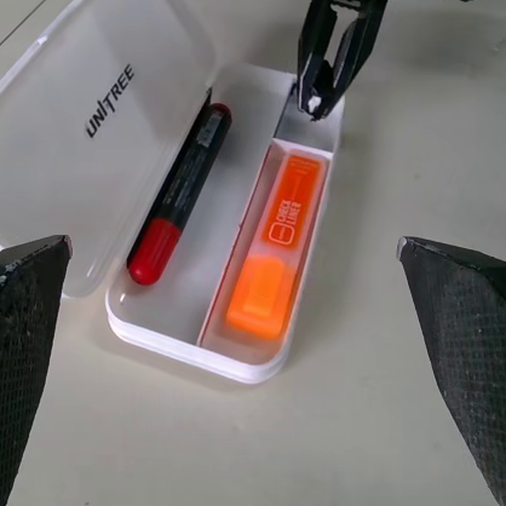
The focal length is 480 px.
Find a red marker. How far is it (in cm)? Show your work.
Position in the image: (172, 208)
Edges: (164, 186), (195, 201)
Apparent span = √((195 - 164)² + (201 - 186)²) = 34 px
Actual span ≈ 1.9 cm
Distance from the camera = focal length · actual span / apparent span = 480 · 1.9 / 34 = 26.8 cm
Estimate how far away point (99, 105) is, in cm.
24.1
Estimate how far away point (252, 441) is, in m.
0.20
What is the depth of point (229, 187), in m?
0.28
